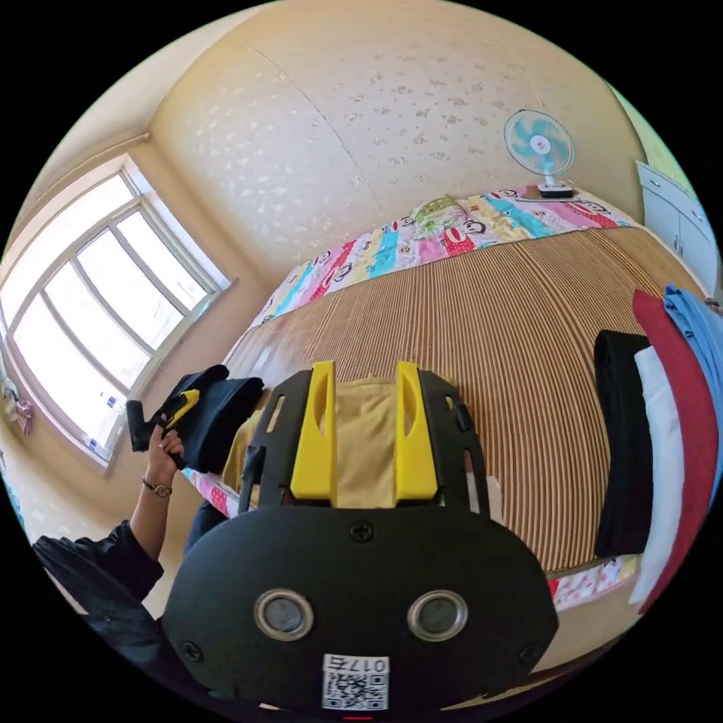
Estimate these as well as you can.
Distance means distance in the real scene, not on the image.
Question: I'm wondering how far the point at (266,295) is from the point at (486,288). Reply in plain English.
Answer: Measured point to point, the point at (486,288) and the point at (266,295) are 203.6 centimeters apart.

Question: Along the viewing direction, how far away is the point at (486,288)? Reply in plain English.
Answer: The z-distance from the camera to the point at (486,288) is 48.8 centimeters.

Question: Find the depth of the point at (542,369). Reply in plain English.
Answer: The z-distance from the camera to the point at (542,369) is 29.5 centimeters.

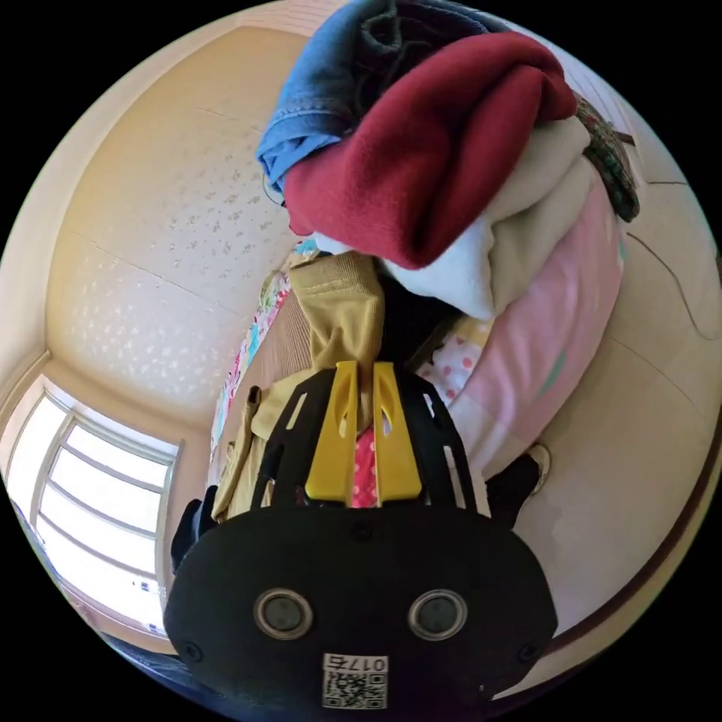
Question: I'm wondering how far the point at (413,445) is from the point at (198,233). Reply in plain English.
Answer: Measured point to point, the point at (198,233) and the point at (413,445) are 196.5 centimeters apart.

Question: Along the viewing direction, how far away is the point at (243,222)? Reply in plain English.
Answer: The z-distance from the camera to the point at (243,222) is 122.5 centimeters.

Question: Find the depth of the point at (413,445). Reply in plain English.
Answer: The z-distance from the camera to the point at (413,445) is 7.3 centimeters.

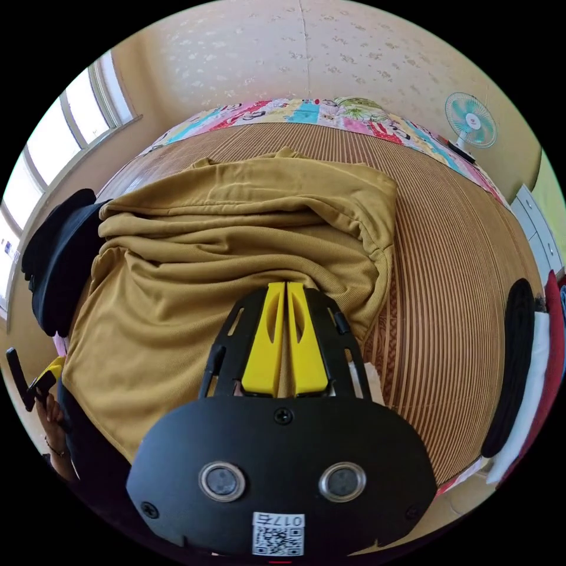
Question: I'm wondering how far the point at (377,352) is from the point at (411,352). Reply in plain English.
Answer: Measured point to point, the point at (411,352) and the point at (377,352) are 4.7 centimeters apart.

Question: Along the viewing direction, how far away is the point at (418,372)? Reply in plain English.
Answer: The z-distance from the camera to the point at (418,372) is 13.7 centimeters.

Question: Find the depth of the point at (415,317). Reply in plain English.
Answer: The z-distance from the camera to the point at (415,317) is 16.2 centimeters.

